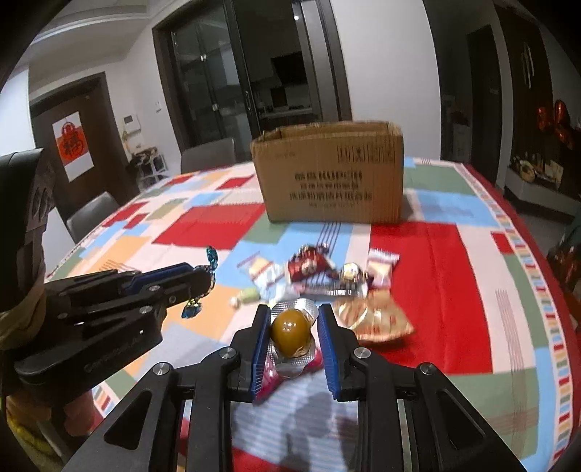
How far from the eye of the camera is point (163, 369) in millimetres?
61

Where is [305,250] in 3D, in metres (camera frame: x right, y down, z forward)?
(0.015, 0.001, 0.305)

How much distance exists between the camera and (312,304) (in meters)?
0.127

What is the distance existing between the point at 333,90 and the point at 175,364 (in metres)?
1.638

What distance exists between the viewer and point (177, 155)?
6.035 ft

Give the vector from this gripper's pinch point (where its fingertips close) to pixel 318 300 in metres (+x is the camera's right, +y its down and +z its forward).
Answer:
(0.026, 0.020, 0.119)

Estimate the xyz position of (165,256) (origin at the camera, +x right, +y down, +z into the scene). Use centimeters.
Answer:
(-25.7, 1.2, 39.4)

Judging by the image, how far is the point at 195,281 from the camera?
14.3 centimetres

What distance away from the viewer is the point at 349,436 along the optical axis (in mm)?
131

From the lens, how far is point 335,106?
1.298 meters

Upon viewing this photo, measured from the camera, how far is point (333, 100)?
127.6cm

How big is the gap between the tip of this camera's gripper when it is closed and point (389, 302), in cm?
11.3

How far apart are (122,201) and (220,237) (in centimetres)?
217.0

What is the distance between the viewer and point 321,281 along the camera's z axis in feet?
0.915

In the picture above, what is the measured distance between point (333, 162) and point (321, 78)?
4.771ft

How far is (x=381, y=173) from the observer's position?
0.291 metres

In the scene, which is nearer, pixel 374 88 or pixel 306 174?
pixel 306 174

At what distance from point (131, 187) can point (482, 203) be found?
2.641m

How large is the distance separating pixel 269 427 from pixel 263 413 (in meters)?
0.015

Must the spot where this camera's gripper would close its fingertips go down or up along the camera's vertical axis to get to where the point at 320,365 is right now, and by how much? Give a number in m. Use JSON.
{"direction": "down", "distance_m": 0.071}

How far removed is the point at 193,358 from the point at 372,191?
329 mm

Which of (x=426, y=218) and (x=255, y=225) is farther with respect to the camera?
(x=255, y=225)

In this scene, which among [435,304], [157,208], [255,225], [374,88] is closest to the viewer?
[435,304]

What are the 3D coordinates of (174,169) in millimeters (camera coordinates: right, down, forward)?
(-1226, -830, 1947)

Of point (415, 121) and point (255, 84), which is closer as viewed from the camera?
point (415, 121)

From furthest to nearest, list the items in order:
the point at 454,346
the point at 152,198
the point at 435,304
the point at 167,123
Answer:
the point at 167,123 > the point at 152,198 > the point at 435,304 > the point at 454,346

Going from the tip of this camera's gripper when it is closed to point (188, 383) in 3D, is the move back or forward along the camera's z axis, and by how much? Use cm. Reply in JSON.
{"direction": "back", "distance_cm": 6.8}
